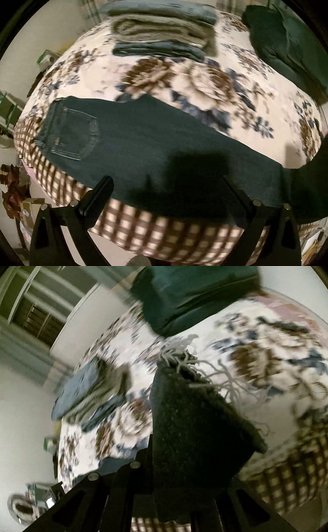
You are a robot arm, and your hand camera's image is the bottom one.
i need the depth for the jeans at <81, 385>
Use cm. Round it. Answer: 43
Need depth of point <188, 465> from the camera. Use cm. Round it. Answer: 6
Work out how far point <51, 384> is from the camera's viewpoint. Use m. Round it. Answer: 1.60
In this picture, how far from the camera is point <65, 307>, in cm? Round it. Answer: 109
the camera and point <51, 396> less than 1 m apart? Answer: Nope
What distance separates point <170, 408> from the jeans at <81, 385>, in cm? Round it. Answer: 47
